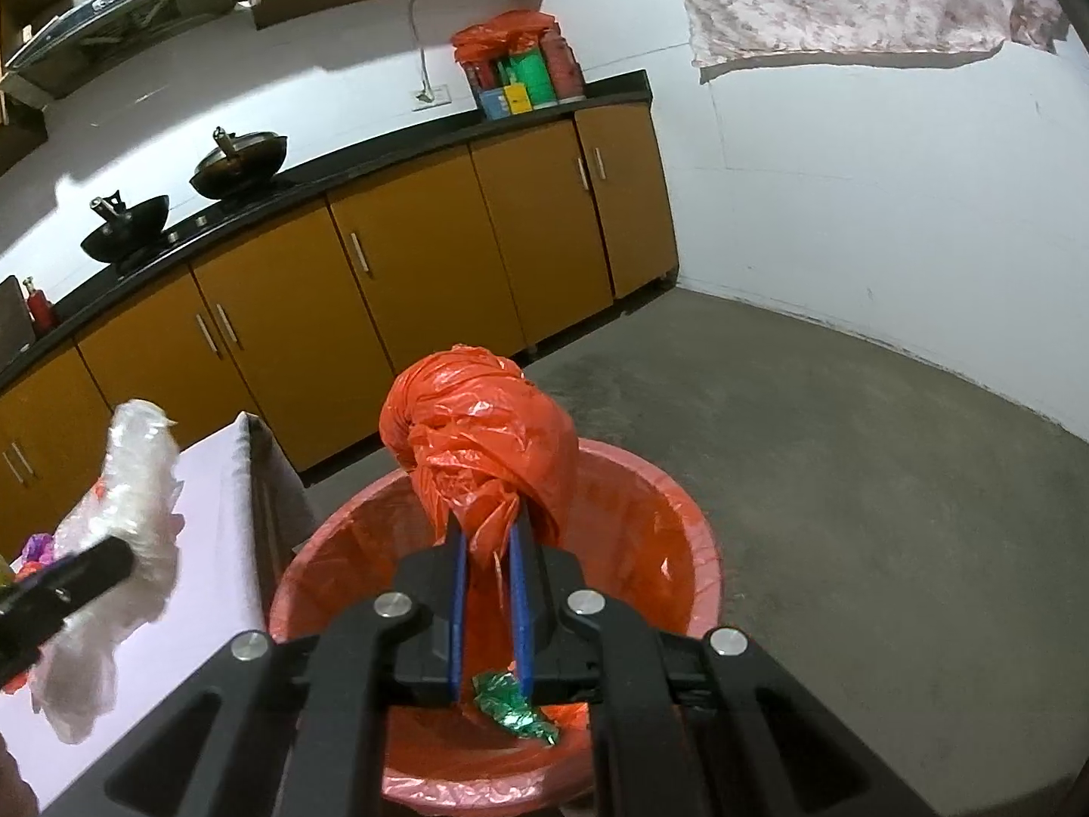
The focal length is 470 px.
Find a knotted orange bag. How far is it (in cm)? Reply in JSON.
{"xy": [482, 437], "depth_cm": 11.3}
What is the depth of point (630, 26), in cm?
117.6
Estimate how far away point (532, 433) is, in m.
0.115
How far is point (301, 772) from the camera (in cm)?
3.9
